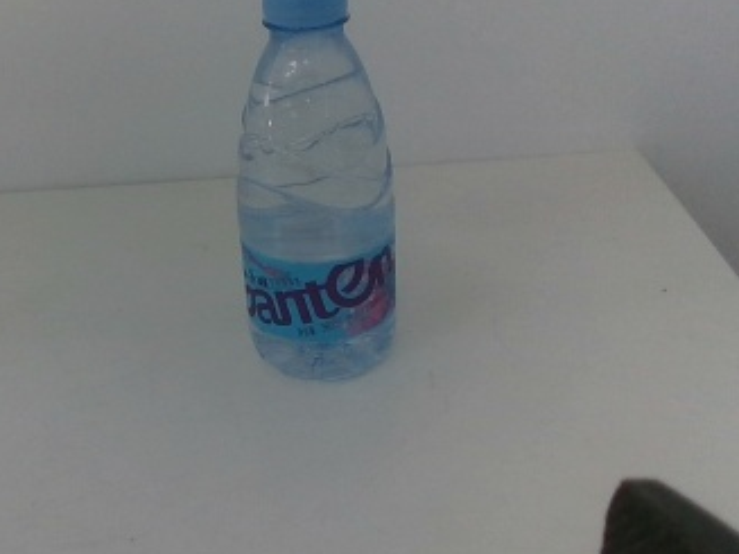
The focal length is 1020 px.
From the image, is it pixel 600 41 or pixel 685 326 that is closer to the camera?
pixel 685 326

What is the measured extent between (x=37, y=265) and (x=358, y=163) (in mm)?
230

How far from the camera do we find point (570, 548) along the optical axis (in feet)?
1.18

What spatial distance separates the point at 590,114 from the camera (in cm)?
64.9

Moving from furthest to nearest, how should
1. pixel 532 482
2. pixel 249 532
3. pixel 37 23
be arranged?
pixel 37 23, pixel 532 482, pixel 249 532

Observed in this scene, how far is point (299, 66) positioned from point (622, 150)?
1.095 feet

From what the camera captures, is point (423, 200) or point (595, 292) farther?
point (423, 200)

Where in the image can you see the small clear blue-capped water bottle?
[317,184]

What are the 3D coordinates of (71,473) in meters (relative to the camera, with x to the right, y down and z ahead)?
(-0.116, 0.077, 0.388)

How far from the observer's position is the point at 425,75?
0.63 m

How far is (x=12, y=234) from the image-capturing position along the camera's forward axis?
1.891 ft

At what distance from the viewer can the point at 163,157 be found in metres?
0.64

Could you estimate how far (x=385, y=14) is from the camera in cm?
60.4

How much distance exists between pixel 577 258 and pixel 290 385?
0.586 feet

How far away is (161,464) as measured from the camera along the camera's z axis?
1.293 ft

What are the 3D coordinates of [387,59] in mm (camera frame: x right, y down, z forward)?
(10, -130, 619)

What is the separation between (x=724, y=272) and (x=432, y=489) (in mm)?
219

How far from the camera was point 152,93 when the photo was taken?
0.61 meters
